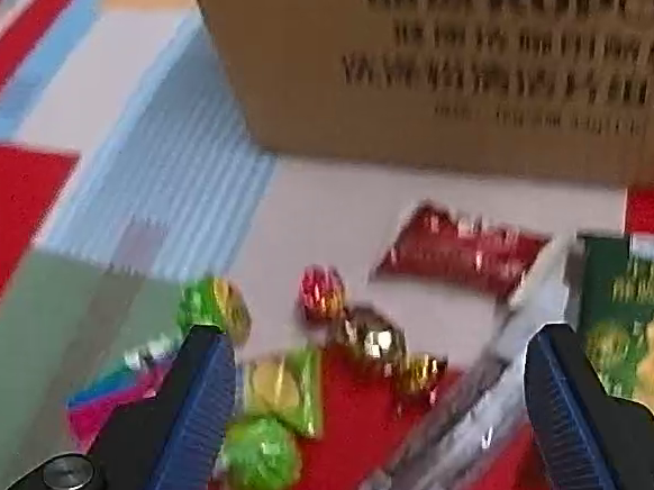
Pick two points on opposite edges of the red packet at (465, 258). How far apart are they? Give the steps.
Real size ≈ 4.6 cm
Opposite edges: (395, 238), (525, 275)
Size in pixels = √((525 - 395)² + (275 - 238)²) = 135 px
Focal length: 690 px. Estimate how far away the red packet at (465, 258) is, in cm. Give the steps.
Distance from the camera = focal length × real size / size in pixels = 690 × 4.6 / 135 = 23.5 cm
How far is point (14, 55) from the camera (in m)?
0.395
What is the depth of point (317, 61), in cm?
23.8
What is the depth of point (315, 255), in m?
0.259
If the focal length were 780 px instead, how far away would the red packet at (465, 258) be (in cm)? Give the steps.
Distance from the camera = focal length × real size / size in pixels = 780 × 4.6 / 135 = 26.6 cm
